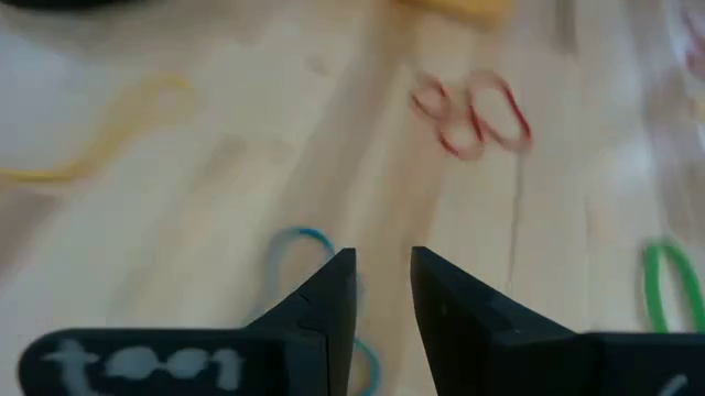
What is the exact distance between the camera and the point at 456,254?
18.1cm

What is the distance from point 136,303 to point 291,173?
0.306 feet

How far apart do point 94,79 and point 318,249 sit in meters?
0.17

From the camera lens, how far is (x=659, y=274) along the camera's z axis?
19.0 cm

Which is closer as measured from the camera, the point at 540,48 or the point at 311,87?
the point at 311,87

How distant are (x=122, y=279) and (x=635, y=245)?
10.31 inches

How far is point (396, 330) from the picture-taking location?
15.9cm

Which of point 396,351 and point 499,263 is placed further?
point 499,263

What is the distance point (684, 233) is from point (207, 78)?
0.30m

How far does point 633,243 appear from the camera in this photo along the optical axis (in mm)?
198

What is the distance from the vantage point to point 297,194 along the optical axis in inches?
7.36

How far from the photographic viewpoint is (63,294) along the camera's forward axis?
5.84 inches

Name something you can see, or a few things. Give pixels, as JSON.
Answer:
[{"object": "blue band", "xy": [294, 246]}]

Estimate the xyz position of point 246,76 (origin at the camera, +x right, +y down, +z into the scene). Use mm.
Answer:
(-69, -79, 224)

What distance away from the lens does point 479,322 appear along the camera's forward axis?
0.210 ft

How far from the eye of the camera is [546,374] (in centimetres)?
4.6

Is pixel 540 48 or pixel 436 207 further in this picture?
pixel 540 48

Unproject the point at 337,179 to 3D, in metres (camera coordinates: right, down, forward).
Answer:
(-0.009, -0.012, 0.195)
